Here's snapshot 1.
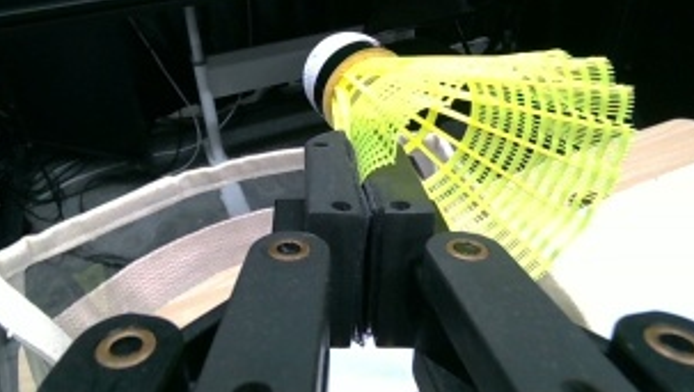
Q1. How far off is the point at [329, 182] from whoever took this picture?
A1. Its depth is about 9.3 centimeters.

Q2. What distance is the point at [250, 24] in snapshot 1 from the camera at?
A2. Somewhere near 166.4 centimeters.

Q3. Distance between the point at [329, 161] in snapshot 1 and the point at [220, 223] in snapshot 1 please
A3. approx 14.4 centimeters

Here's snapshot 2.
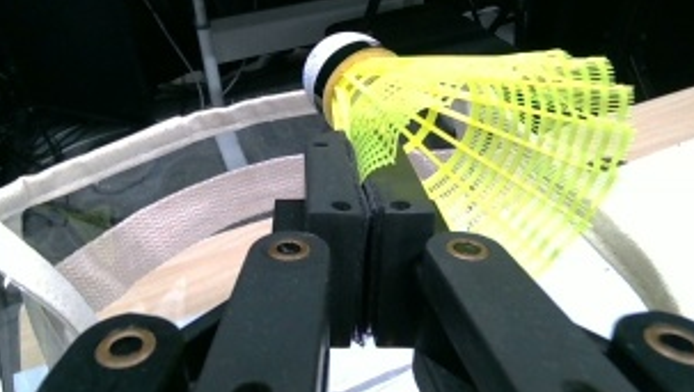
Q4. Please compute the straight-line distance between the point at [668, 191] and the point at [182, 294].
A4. approx 42.0 centimeters

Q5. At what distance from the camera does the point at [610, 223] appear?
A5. It's about 11.7 centimeters away.

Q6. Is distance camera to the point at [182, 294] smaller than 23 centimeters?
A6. No

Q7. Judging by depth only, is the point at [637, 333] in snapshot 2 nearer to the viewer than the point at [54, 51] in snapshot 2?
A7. Yes

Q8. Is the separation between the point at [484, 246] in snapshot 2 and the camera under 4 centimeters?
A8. No

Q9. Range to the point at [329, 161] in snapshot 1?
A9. 10.2 centimeters, roughly.

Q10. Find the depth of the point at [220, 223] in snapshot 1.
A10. I'd say 23.3 centimeters.

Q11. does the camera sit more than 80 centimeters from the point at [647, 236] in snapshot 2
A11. No

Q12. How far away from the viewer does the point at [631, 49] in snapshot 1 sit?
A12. About 137.5 centimeters.

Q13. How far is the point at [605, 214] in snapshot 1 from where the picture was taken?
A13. Close to 47.7 centimeters.

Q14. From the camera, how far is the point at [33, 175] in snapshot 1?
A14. 170.5 centimeters, roughly.

